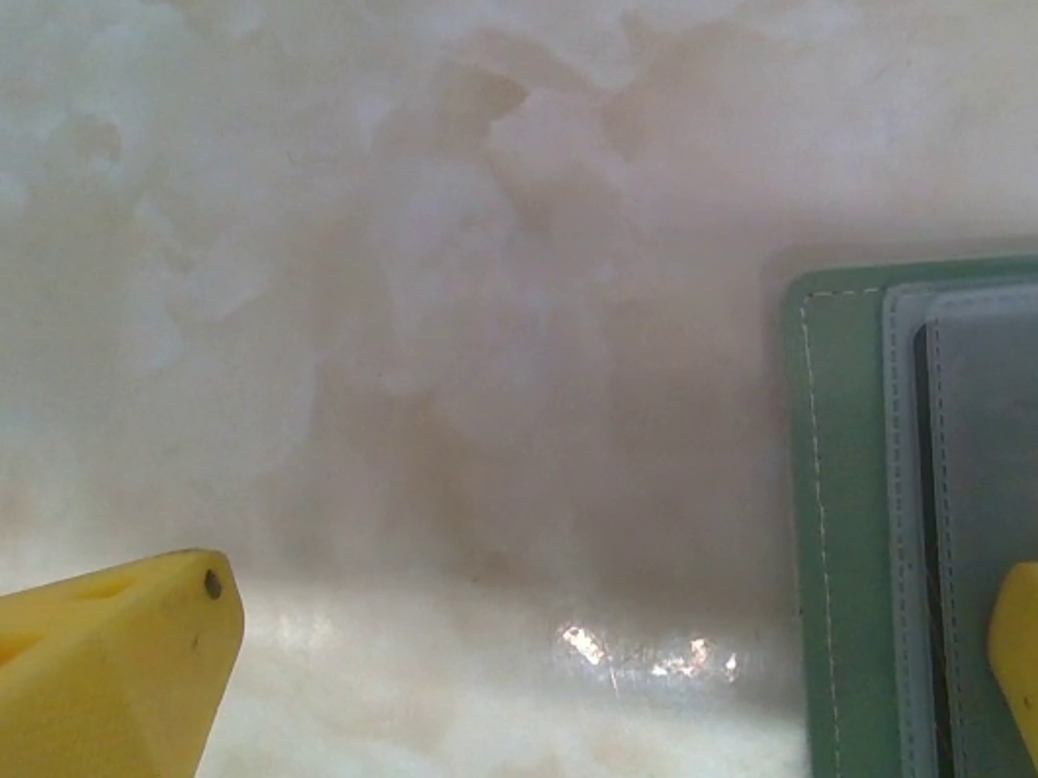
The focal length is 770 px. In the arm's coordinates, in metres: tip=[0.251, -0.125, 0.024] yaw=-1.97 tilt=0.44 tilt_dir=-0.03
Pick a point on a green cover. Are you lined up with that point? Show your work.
Green cover: pixel (831, 317)
Spot straight below the gripper: (639, 548)
Offset right in the image: about 0.026 m
Offset up in the image: about 0.034 m
Image right, in the arm's axes = (cos(yaw), sin(yaw)) = (cos(-1.97), sin(-1.97)) = (-0.389, -0.921)
Image up, in the arm's axes = (-sin(yaw), cos(yaw)) = (0.921, -0.389)
Move = offset right * image right + offset up * image up = 0.026 * (-0.389, -0.921) + 0.034 * (0.921, -0.389) = (0.021, -0.037) m
Target = tip + move = (0.251, -0.125) + (0.021, -0.037) = (0.272, -0.162) m
Distance to move = sqrt(0.021^2 + (-0.037)^2) = 0.043 m
Lined up (within 0.02 m)? 0.043 >= 0.02, so no
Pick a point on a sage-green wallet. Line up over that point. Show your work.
Sage-green wallet: pixel (874, 636)
Spot straight below the gripper: (639, 548)
Offset right in the image: about 0.032 m
Offset up in the image: about -0.009 m
Image right, in the arm's axes = (cos(yaw), sin(yaw)) = (cos(-1.97), sin(-1.97)) = (-0.389, -0.921)
Image up, in the arm's axes = (-sin(yaw), cos(yaw)) = (0.921, -0.389)
Move = offset right * image right + offset up * image up = 0.032 * (-0.389, -0.921) + (-0.009) * (0.921, -0.389) = (-0.021, -0.026) m
Target = tip + move = (0.251, -0.125) + (-0.021, -0.026) = (0.230, -0.151) m
Distance to move = sqrt((-0.021)^2 + (-0.026)^2) = 0.033 m
Lined up already (within 0.02 m)? 0.033 >= 0.02, so no
